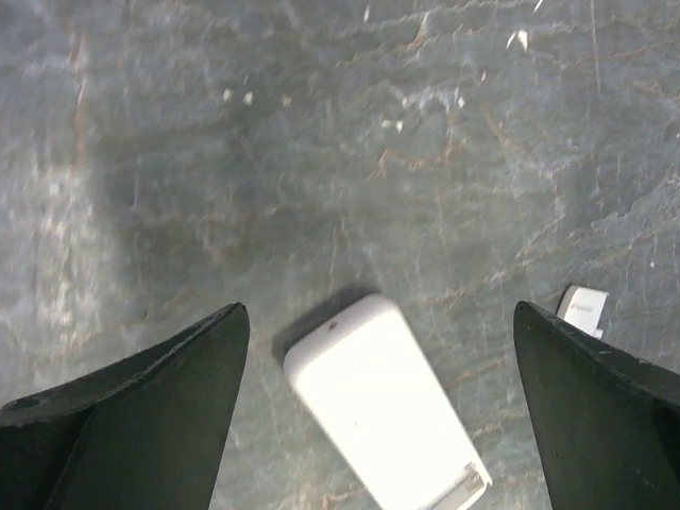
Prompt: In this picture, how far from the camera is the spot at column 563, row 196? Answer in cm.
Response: 22.5cm

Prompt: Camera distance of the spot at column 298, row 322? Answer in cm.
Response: 19.5cm

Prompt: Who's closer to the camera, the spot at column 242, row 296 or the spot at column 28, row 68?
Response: The spot at column 28, row 68

